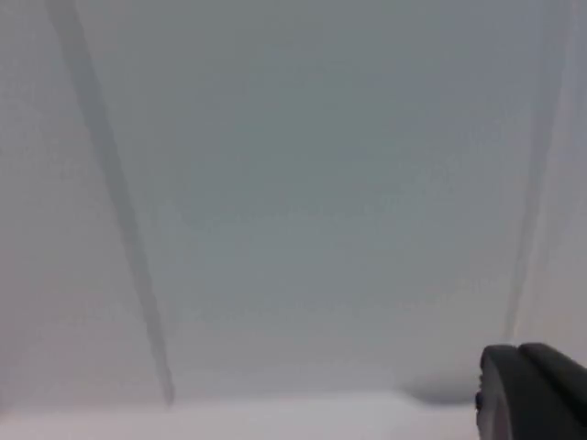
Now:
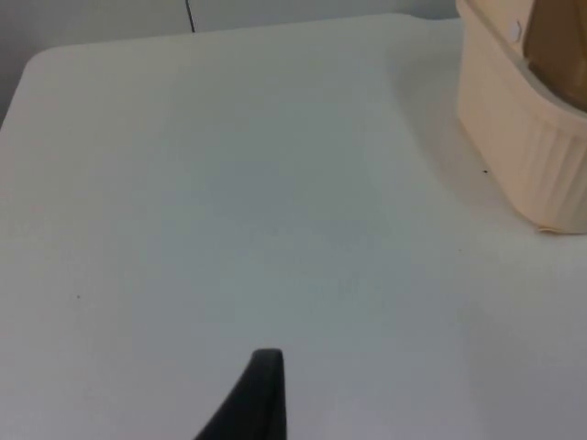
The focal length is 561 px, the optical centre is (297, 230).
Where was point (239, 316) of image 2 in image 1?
out of view
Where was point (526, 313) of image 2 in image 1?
out of view
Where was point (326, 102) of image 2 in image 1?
out of view
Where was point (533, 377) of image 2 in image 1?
out of view
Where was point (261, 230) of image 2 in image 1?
out of view
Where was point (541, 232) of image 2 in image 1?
out of view
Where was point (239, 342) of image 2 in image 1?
out of view
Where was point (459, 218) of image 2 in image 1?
out of view
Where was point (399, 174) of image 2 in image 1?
out of view
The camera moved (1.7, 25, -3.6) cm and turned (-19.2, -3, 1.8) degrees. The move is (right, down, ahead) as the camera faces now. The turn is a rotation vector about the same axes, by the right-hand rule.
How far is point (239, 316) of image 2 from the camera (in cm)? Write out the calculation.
In image 1: out of view, so can't triangulate
Estimated depth ≈ 45.0 cm
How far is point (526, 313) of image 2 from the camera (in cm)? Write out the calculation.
In image 1: out of view, so can't triangulate
Estimated depth ≈ 43.8 cm
